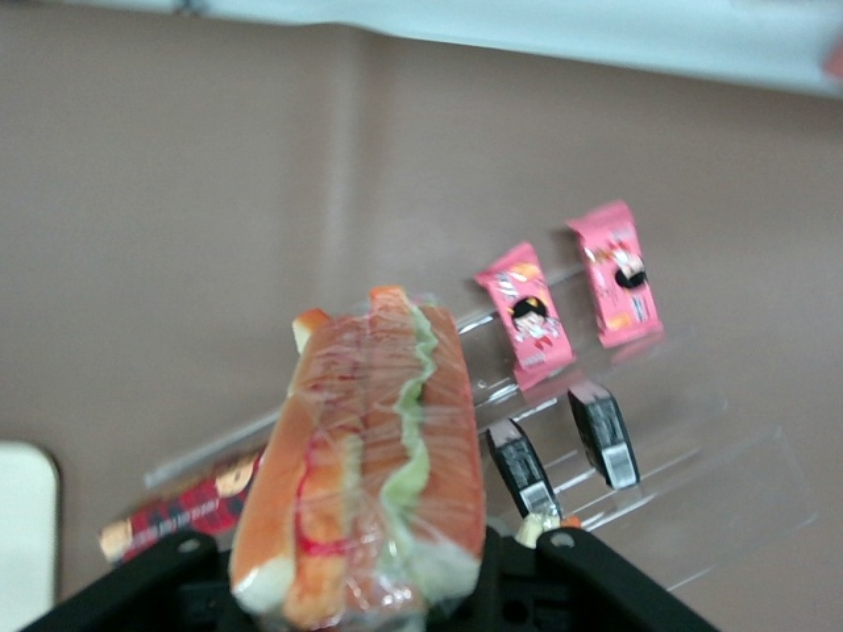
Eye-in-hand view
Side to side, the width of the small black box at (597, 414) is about 0.035 metres.
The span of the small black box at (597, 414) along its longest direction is 0.085 metres.
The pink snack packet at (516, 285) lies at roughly 0.453 metres from the camera.
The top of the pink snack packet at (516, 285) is 0.068 metres above the table.
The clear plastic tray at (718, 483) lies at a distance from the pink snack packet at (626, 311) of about 0.237 metres.
